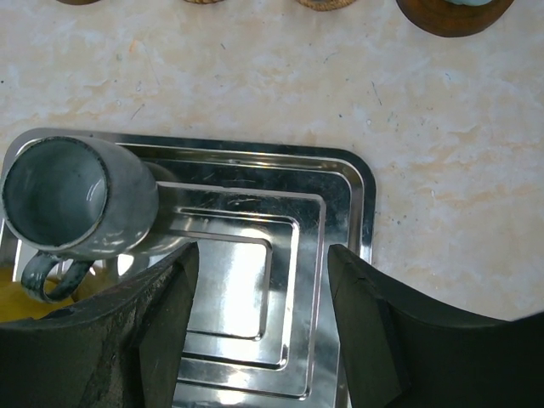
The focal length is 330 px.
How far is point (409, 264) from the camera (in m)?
0.28
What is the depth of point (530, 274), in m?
0.28
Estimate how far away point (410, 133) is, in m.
0.30
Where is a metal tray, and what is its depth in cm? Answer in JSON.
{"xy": [265, 208], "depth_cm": 29.9}
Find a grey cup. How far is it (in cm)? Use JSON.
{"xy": [80, 197], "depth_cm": 29.4}
